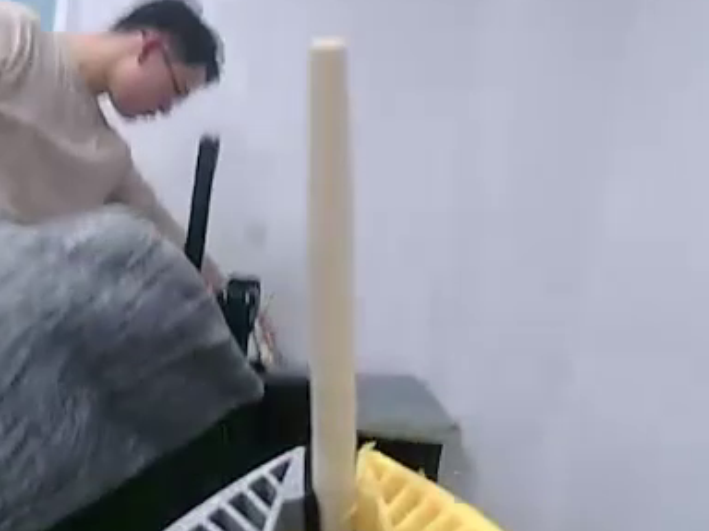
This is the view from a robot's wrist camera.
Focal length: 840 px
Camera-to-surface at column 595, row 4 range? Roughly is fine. Roughly 1.6 m
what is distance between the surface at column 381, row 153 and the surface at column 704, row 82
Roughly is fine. Roughly 0.7 m
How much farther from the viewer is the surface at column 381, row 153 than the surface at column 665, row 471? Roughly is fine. Roughly 0.6 m
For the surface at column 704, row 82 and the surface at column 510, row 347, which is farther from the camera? The surface at column 510, row 347
